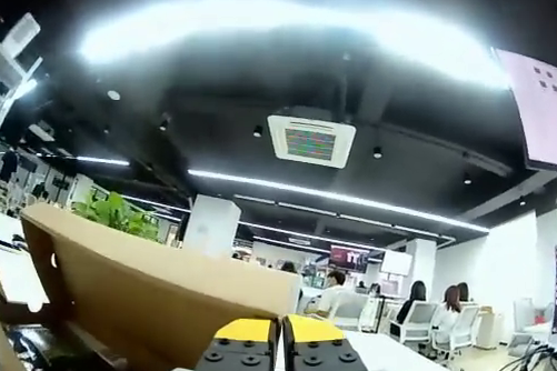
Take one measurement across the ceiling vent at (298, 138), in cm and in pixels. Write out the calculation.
Physical size ~ 95.9 cm
Edge pixels: (270, 134), (350, 147)
Size in the image = sqrt((350 - 270)**2 + (147 - 134)**2) = 81 px
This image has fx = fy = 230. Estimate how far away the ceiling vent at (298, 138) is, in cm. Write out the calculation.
Distance from the camera = focal length * physical size / size in the image = 230 * 95.9 / 81 = 272.3 cm
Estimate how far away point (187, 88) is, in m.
2.344
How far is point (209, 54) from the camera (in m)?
1.876
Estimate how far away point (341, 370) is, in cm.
6.0
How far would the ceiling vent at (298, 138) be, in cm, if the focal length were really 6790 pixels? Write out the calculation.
Distance from the camera = focal length * physical size / size in the image = 6790 * 95.9 / 81 = 8039.0 cm
